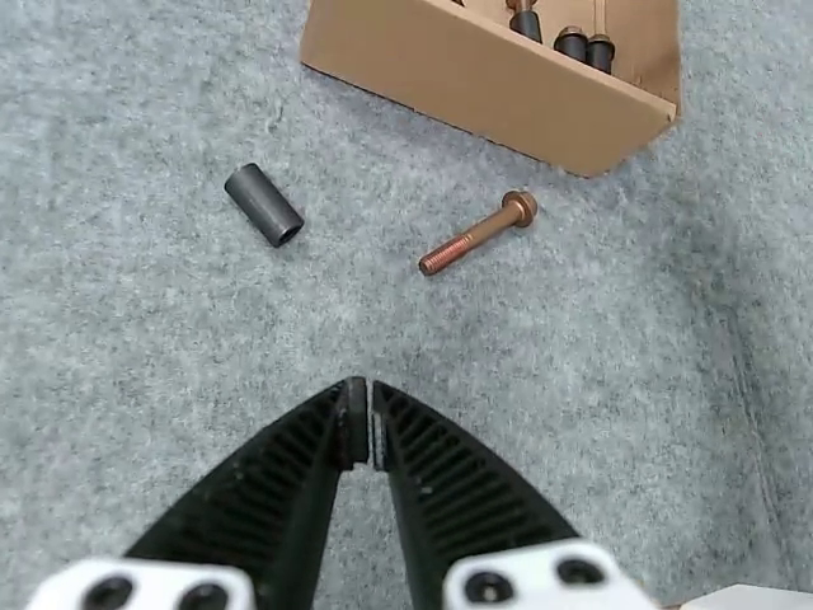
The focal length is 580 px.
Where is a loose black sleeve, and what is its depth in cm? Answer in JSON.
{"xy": [264, 203], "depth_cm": 24.4}
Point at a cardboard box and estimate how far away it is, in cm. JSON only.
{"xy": [483, 90], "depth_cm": 27.6}
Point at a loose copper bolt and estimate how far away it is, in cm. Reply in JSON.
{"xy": [479, 235], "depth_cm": 27.5}
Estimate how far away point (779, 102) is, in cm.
43.2
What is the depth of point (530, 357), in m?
0.28
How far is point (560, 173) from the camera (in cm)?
33.0
